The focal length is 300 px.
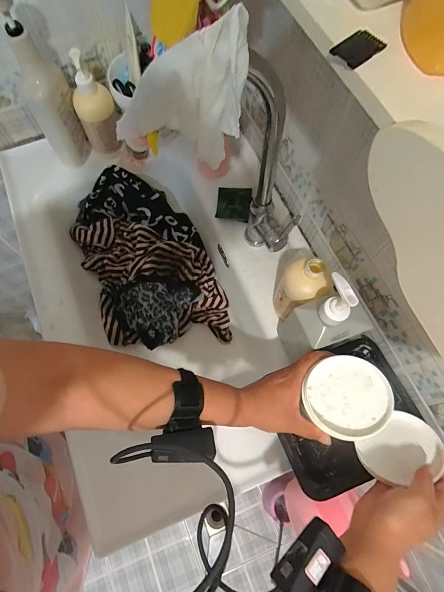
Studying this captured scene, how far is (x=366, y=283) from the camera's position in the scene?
1.470 feet

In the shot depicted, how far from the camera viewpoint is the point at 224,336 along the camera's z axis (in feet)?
2.113

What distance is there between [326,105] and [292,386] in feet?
1.146

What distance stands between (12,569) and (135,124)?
1.604ft

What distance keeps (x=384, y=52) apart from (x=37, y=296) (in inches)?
23.06

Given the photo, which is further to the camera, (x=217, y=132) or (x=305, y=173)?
(x=305, y=173)

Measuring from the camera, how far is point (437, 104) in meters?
0.218

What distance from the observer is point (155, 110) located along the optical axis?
1.170ft

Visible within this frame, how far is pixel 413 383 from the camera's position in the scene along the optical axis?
417 mm

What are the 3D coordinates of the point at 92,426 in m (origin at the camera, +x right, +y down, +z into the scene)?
(-0.139, 0.142, 0.305)

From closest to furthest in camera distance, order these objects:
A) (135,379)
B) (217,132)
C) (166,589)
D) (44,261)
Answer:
(135,379)
(217,132)
(166,589)
(44,261)

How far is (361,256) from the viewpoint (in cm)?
44.2

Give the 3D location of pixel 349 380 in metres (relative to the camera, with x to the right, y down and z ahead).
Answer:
(0.150, 0.103, 0.356)

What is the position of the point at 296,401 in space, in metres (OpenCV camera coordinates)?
(0.091, 0.132, 0.364)

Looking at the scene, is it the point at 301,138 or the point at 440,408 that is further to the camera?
the point at 301,138

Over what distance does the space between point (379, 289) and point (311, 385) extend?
0.563 feet

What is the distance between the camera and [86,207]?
707 millimetres

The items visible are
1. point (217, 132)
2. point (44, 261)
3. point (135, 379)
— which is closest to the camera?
point (135, 379)

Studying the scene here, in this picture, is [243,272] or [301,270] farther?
[243,272]

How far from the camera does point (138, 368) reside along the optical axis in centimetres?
32.3

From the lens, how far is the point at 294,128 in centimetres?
49.6

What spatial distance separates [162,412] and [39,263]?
0.484 meters

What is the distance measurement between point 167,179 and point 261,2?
0.375 metres
